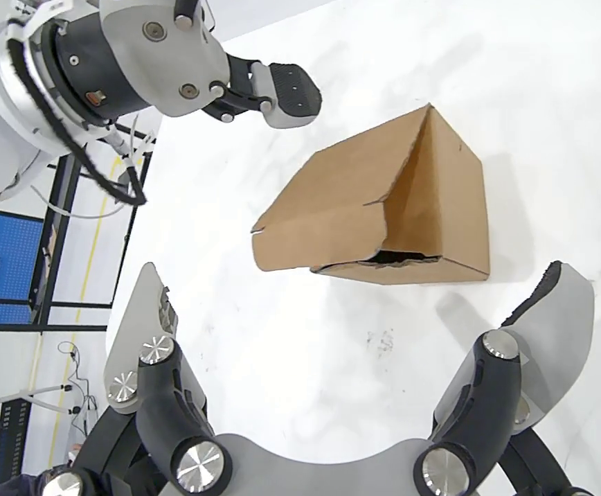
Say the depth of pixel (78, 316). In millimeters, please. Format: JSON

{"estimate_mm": 2225}

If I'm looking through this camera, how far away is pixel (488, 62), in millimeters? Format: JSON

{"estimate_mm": 219}

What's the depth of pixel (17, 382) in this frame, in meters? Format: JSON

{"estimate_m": 3.181}

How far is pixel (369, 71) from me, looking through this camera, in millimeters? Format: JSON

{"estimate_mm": 301}

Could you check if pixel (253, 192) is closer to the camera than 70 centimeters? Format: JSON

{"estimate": true}

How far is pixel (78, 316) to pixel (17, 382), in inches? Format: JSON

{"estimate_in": 68.0}

